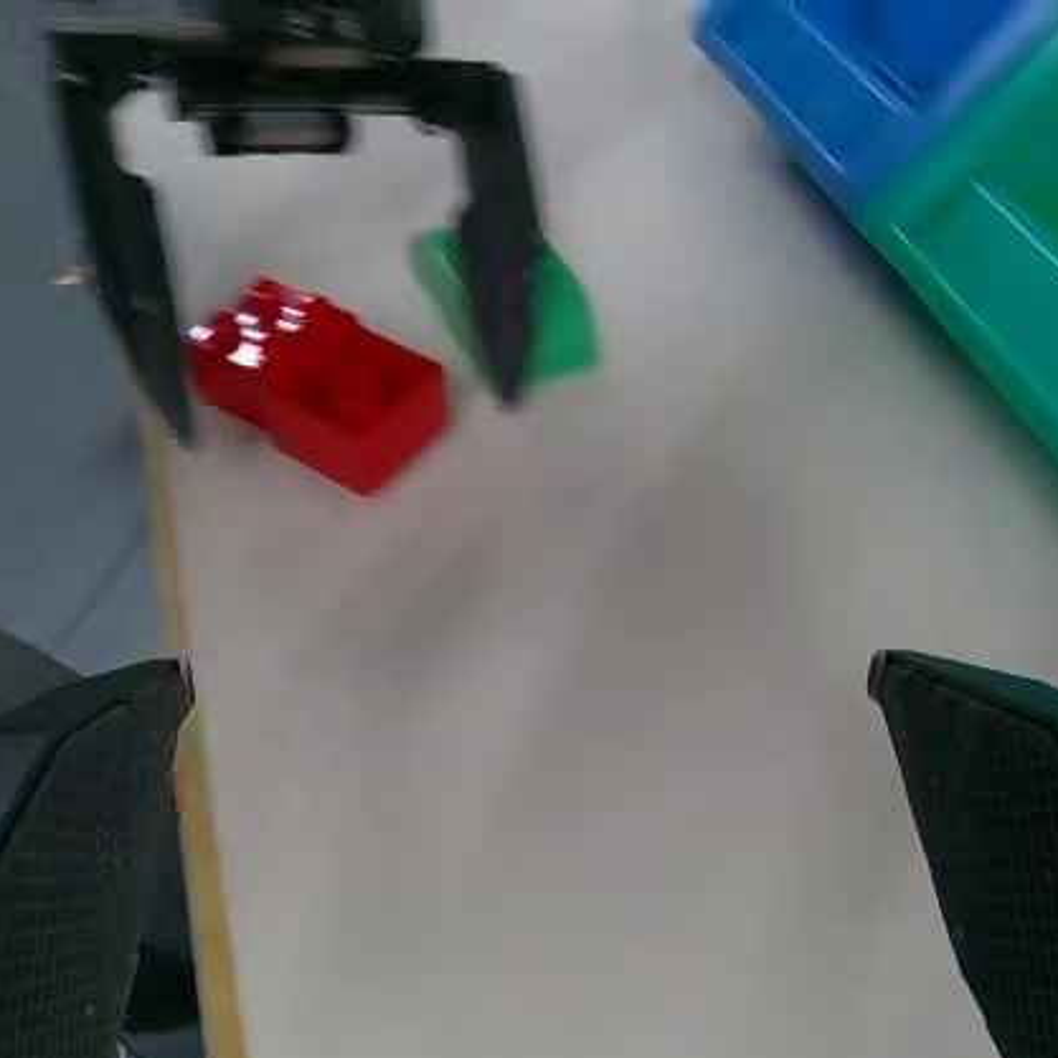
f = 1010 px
Input: How far does the blue bin lie from the point of view of this shot? No need to be exact. Answer in a sentence.
Output: The estimated depth of the blue bin from the camera is 263 millimetres.
Input: What's the minimum gripper opening that fits around the red block? No need to be exact. Answer in a sentence.
Output: The width of the red block is 35 millimetres.
Input: Give me the longest visible dimension of the red block. No need to be exact. Answer in a sentence.
Output: In real life, the red block is about 62 millimetres long.
Input: Roughly how far is the red block from the blue bin in the actual scene? No need to be exact. Answer in a sentence.
Output: The distance of the red block from the blue bin is about 160 millimetres.
